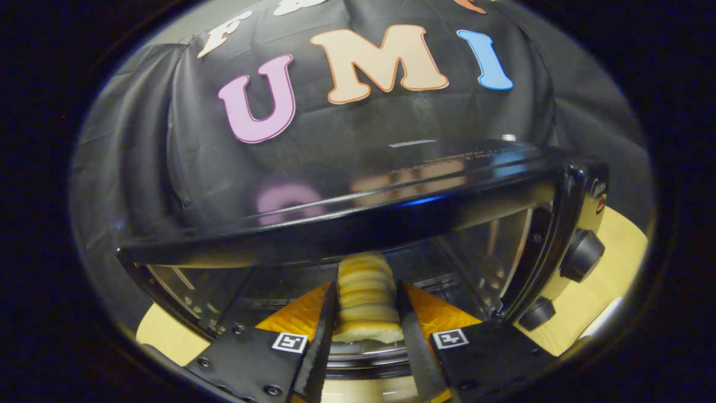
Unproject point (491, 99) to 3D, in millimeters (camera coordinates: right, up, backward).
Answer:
(398, 362, -424)

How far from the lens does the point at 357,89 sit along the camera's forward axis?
43.8cm

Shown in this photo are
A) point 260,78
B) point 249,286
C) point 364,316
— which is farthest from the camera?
point 260,78

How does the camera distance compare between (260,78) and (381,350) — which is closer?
(381,350)

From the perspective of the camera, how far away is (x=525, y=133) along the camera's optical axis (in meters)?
0.457

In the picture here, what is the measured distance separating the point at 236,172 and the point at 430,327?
66.7 cm

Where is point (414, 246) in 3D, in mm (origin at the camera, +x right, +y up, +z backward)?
(76, -69, -255)

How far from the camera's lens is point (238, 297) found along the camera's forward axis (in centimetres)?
16.3

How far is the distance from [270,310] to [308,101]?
525 millimetres

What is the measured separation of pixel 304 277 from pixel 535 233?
249mm

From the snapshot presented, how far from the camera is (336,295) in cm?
12.3

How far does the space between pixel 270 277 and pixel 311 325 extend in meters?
0.183

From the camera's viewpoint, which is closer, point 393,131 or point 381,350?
point 381,350

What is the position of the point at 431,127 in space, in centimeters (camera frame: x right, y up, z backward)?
(19.5, 22.8, -47.6)

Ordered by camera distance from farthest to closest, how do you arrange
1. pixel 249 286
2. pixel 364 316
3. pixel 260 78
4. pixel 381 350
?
pixel 260 78 > pixel 249 286 > pixel 381 350 > pixel 364 316

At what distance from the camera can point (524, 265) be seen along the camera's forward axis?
0.074m

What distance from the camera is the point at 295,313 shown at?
93 millimetres

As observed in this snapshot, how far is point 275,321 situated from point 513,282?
140 millimetres

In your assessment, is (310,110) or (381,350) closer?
(381,350)

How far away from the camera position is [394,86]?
431 mm

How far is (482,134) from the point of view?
0.475 metres

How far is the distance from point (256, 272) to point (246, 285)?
34 millimetres

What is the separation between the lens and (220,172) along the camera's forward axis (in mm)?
555
